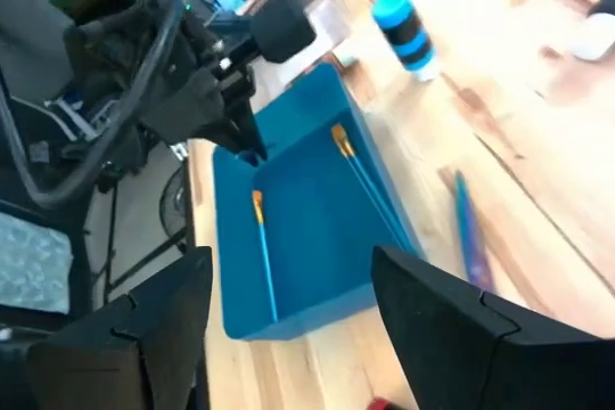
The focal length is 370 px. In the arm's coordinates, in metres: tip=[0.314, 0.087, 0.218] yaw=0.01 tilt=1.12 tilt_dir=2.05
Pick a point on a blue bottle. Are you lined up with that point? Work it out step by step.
Blue bottle: pixel (403, 34)
Going straight down, the gripper lands at: (512, 362)
Gap right in the picture ~ 0.017 m (measured in the arm's xy plane; from this camera angle, the point appears left of the landing spot)
Gap up in the picture ~ 0.263 m
Picture right, in the arm's axes = (cos(yaw), sin(yaw)) = (cos(0.01), sin(0.01)) = (1.000, 0.010)
Picture up, in the arm's axes = (-sin(yaw), cos(yaw)) = (-0.010, 1.000)
Move = gap right * picture right + gap up * picture up = 0.017 * (1.000, 0.010) + 0.263 * (-0.010, 1.000) = (0.014, 0.263) m
Goal = tip + move = (0.314, 0.087) + (0.014, 0.263) = (0.328, 0.350) m
Length of the move = sqrt(0.014**2 + 0.263**2) = 0.263 m
Lined up (within 0.02 m)? 0.263 >= 0.02, so no
